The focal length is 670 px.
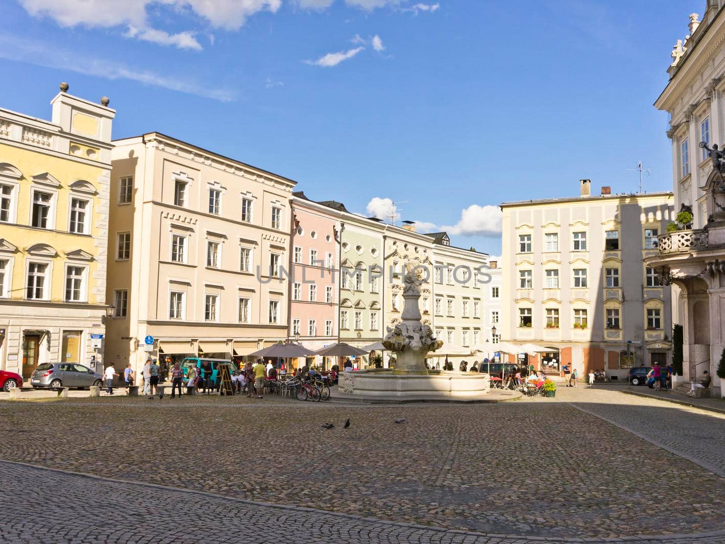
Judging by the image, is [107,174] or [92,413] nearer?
[92,413]

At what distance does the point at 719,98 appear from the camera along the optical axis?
1161 inches

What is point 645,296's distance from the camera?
170 feet

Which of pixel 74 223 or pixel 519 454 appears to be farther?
pixel 74 223

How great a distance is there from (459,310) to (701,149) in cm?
4318

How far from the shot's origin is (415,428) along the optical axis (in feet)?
56.3

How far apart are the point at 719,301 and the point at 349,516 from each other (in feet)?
77.2

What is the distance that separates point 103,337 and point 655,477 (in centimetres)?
3156

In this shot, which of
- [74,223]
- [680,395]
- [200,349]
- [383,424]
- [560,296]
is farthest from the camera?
[560,296]

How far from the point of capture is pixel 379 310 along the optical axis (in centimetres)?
6251

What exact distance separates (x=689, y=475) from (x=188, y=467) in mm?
8281

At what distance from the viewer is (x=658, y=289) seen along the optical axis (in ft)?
169

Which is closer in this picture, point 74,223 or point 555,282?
point 74,223

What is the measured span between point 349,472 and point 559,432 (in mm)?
7261

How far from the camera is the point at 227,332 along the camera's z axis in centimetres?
4492

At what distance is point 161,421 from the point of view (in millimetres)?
18080

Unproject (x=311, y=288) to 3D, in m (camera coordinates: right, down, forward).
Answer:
(-4.07, 1.30, 53.41)

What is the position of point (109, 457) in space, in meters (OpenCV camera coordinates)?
(-4.54, 3.33, 12.11)

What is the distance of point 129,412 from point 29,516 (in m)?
13.0

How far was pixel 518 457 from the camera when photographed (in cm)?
1268

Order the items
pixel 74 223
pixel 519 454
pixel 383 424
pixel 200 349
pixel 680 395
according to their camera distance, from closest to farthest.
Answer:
pixel 519 454 → pixel 383 424 → pixel 680 395 → pixel 74 223 → pixel 200 349

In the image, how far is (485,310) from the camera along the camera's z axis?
79.7 metres

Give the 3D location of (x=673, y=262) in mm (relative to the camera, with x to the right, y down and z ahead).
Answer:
(13059, -407, 28032)
